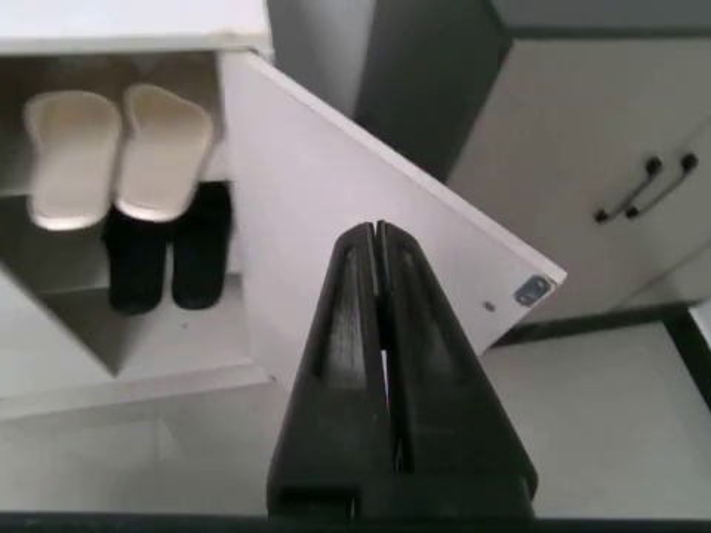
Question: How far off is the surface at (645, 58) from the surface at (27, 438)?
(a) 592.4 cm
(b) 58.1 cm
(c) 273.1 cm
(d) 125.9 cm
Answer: d

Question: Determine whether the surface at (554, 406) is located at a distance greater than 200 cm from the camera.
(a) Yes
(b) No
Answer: b

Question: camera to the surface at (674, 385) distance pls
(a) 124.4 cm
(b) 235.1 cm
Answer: a

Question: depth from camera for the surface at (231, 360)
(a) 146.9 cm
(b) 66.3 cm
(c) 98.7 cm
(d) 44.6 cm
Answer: c

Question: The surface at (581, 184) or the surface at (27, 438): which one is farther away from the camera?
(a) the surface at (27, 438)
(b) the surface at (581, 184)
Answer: a

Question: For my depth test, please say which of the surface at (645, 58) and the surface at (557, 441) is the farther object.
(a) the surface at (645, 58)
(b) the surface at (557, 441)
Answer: b

